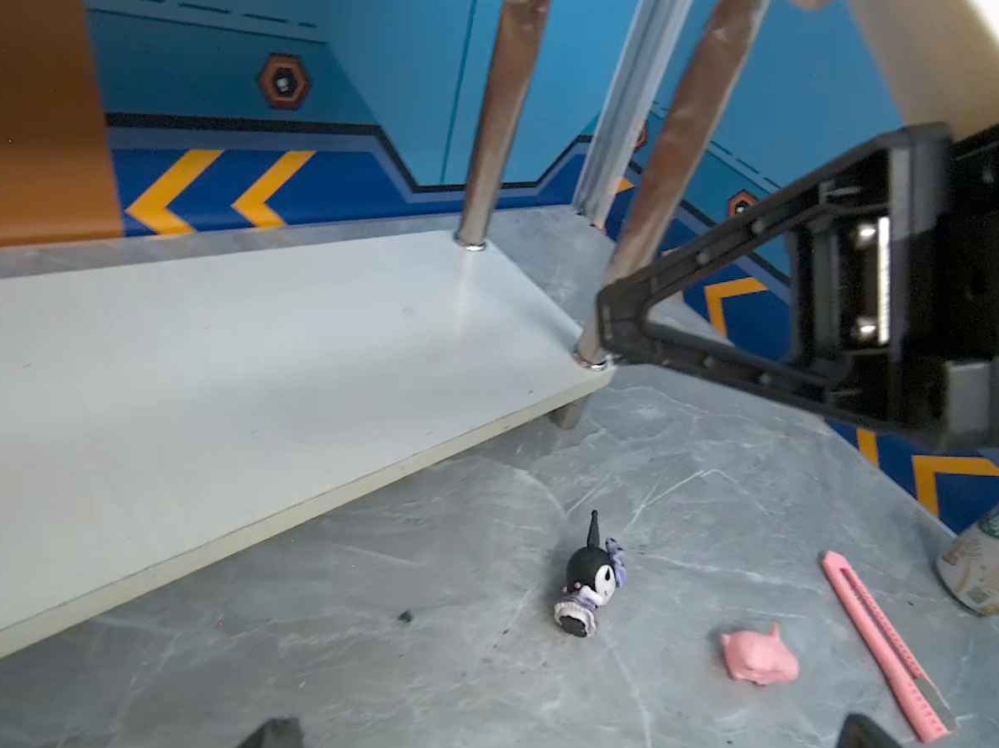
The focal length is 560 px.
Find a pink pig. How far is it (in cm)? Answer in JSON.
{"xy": [758, 658], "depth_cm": 36.4}
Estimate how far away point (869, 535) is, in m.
0.537
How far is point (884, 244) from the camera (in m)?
0.133
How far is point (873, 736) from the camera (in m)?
0.084
